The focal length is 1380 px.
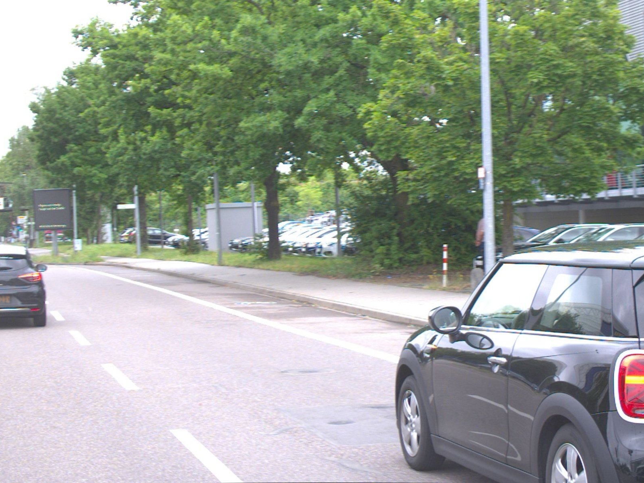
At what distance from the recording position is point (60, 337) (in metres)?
21.8

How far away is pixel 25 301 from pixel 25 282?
34 centimetres

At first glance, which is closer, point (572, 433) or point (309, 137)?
point (572, 433)

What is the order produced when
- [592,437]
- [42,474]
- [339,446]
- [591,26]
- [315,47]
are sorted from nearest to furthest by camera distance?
[592,437] < [42,474] < [339,446] < [591,26] < [315,47]

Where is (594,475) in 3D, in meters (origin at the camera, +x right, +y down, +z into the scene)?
(1.19, 1.02, 6.02)

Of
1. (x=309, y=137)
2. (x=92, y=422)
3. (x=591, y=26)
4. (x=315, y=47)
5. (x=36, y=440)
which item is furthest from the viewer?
(x=309, y=137)

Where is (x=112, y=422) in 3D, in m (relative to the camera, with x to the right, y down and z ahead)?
(-1.78, 1.52, 11.71)

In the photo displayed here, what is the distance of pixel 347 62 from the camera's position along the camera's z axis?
111 ft

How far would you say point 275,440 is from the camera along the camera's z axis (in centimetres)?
1049

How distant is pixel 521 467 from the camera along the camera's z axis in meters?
6.96

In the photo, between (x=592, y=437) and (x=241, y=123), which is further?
(x=241, y=123)

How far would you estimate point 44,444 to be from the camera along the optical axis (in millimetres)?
10422

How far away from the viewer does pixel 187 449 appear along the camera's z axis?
10.1 metres

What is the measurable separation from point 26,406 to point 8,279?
9839mm

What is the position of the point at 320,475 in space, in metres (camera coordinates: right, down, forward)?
(-0.01, 1.51, 8.97)

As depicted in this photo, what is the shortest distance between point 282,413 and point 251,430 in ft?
3.66

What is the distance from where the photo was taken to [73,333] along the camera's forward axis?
22.5 metres

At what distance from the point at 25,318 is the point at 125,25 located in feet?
80.6

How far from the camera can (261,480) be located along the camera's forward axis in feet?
28.7

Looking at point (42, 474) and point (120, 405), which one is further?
point (120, 405)

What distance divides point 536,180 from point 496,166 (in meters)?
0.99

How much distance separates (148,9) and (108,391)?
112 feet

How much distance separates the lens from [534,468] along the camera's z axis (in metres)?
6.71
